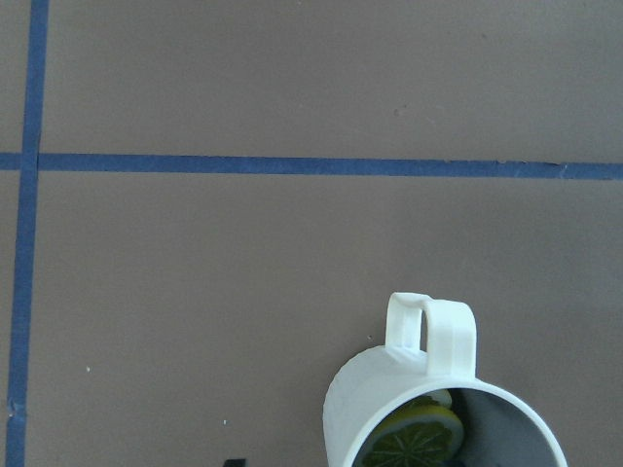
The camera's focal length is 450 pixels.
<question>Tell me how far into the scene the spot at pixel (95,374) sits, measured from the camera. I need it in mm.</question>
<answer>Around 246 millimetres.</answer>
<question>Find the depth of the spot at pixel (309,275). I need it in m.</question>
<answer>Around 0.256 metres.</answer>
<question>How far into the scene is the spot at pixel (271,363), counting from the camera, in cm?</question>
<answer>Around 25.2 centimetres.</answer>
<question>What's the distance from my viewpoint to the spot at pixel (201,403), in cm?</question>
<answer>Around 24.8 centimetres.</answer>
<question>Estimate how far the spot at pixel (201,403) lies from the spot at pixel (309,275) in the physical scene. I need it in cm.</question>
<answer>Around 9.1 centimetres.</answer>
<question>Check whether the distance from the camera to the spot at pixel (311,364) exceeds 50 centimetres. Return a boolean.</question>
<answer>False</answer>
